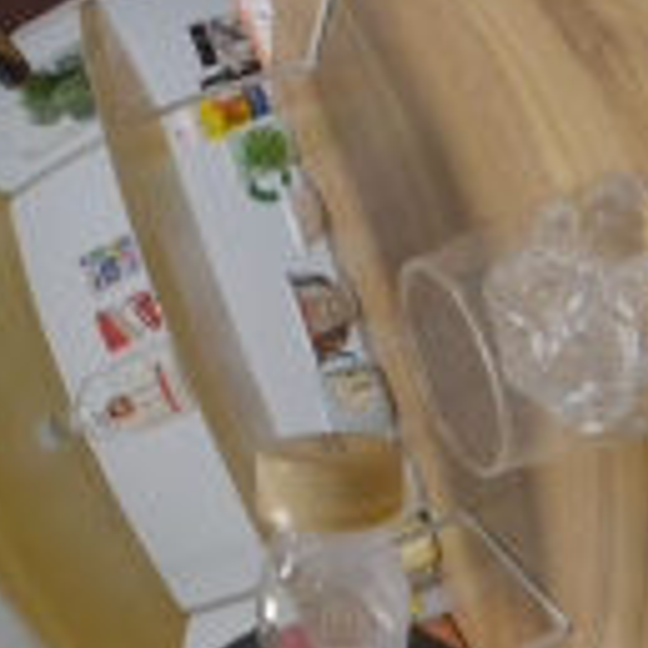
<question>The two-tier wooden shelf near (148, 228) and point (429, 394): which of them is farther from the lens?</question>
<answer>the two-tier wooden shelf near (148, 228)</answer>
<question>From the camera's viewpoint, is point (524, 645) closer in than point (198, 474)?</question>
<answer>yes</answer>
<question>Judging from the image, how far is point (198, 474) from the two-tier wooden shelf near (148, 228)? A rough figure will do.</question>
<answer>about 2.07 m</answer>
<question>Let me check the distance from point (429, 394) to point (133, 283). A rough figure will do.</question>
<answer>about 2.05 m</answer>
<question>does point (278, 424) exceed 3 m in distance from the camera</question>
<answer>no</answer>
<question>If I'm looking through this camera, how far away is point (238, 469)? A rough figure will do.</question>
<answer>about 0.18 m</answer>
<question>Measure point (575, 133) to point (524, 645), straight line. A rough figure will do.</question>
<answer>about 0.43 m</answer>
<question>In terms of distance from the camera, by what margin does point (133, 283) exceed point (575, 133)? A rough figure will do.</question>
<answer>about 1.83 m</answer>
